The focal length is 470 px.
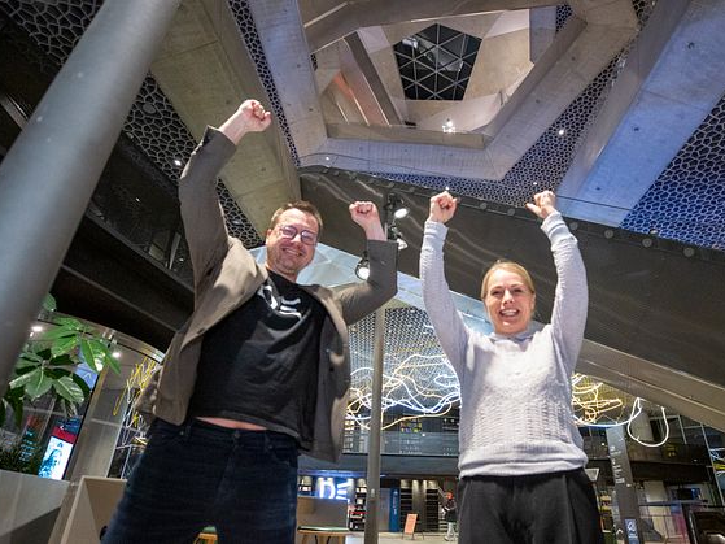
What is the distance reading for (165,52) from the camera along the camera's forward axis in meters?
5.30

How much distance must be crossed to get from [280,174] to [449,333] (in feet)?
19.5

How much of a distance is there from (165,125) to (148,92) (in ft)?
1.88

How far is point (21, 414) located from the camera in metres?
2.81

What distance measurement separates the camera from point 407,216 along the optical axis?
20.9 feet

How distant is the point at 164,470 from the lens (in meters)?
1.19

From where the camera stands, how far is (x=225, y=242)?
1593 mm

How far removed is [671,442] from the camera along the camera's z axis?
69.8 ft

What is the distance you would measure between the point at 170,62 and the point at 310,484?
20886 mm

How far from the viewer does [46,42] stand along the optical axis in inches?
227

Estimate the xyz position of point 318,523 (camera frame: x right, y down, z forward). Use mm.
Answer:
(-555, 3287, 6158)

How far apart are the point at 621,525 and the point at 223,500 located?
384 inches

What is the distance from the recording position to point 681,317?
4.00 metres

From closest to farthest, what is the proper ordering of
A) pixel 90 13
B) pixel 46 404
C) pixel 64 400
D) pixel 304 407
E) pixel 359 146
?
pixel 304 407 < pixel 64 400 < pixel 90 13 < pixel 46 404 < pixel 359 146

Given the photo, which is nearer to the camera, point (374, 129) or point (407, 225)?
point (407, 225)

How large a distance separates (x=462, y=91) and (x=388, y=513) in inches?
755

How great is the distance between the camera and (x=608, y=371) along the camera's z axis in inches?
202

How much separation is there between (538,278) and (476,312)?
4.84 feet

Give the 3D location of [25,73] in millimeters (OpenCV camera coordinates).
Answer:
(-4004, -2376, 5999)

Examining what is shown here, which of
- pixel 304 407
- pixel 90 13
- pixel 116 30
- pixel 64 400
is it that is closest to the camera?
pixel 116 30

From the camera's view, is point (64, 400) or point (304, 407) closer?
point (304, 407)

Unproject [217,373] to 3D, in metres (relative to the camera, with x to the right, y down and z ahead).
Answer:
(-0.39, 0.28, 1.32)

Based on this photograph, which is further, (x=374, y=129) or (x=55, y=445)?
(x=374, y=129)
